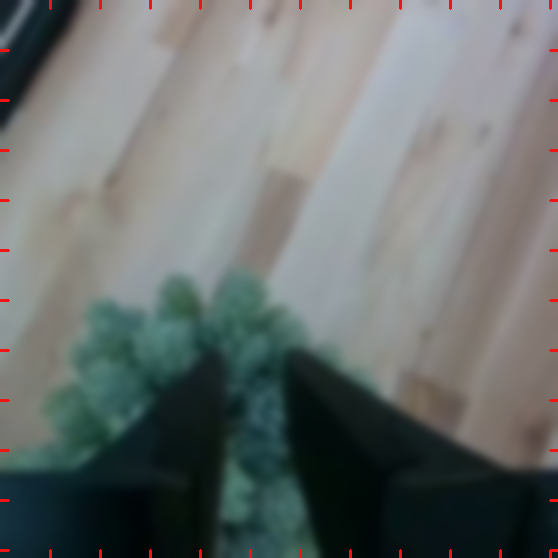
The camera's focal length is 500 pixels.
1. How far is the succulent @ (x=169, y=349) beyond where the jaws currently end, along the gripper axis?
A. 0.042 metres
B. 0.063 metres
B
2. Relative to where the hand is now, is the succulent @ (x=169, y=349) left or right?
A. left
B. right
A
